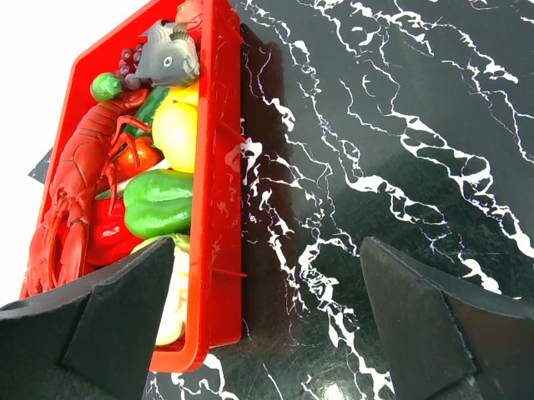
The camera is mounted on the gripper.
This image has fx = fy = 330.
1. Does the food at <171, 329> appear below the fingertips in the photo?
yes
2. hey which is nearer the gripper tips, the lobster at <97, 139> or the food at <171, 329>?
the food
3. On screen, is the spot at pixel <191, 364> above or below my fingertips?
below
